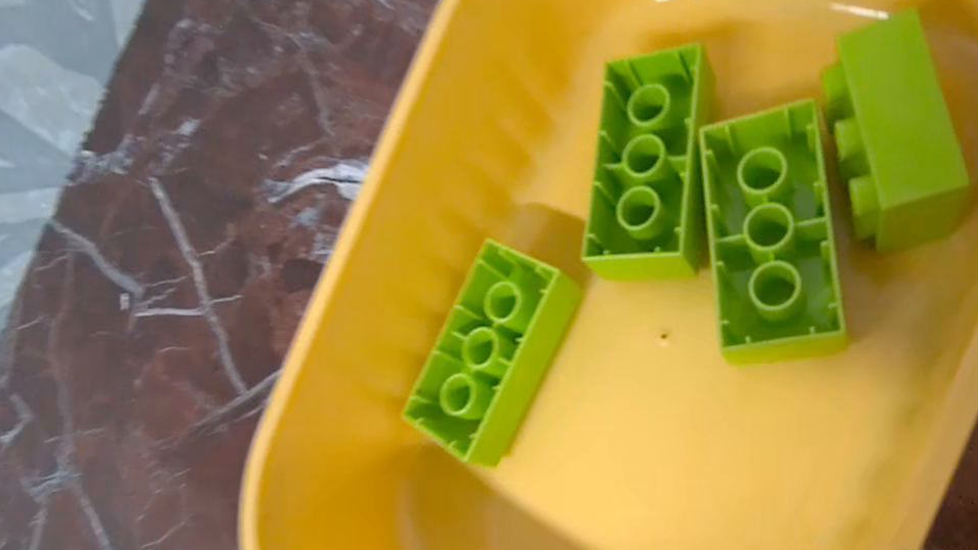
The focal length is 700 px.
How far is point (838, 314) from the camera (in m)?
0.179
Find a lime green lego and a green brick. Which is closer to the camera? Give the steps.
Lime green lego: at (518, 302), depth ≈ 22.6 cm
Green brick: at (777, 289), depth ≈ 19.1 cm
Compare the depths: 19.1 < 22.6
Answer: green brick
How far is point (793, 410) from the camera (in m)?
0.198
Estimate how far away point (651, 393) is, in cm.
21.8
